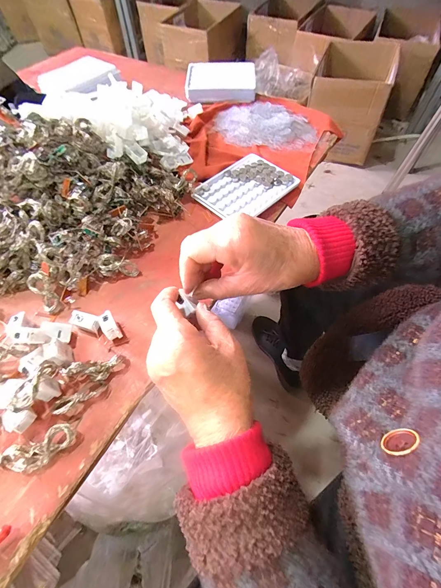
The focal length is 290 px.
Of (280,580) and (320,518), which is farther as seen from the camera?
(320,518)

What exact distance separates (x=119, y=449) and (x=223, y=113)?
0.705 meters

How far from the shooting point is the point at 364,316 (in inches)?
16.63

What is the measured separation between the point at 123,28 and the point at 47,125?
2.128 meters

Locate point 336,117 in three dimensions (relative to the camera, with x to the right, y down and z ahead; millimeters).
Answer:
(495, -754, 1230)

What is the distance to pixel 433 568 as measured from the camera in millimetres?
144

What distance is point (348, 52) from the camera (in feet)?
4.320

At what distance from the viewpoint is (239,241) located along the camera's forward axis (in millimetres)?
223

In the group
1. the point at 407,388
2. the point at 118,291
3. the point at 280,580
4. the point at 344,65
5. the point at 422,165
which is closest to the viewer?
the point at 280,580

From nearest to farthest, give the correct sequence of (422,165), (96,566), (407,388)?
1. (407,388)
2. (96,566)
3. (422,165)

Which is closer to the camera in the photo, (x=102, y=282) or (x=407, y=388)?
(x=407, y=388)

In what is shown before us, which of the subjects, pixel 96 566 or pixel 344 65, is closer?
pixel 96 566

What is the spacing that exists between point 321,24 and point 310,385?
1.907 meters

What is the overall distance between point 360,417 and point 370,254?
13.4 centimetres

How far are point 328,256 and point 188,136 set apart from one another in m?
0.362

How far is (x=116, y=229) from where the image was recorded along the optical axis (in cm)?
34.2

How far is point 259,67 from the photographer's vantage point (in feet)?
4.409

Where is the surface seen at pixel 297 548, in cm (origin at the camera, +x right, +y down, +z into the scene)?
(5.0, 16.4, 18.5)

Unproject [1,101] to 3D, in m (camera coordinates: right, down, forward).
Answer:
(-0.267, -0.234, 0.350)

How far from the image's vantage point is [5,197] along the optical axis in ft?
1.099

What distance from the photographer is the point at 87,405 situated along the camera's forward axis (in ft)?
0.872

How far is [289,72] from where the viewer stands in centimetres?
133.8

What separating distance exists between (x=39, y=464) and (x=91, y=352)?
0.100 metres
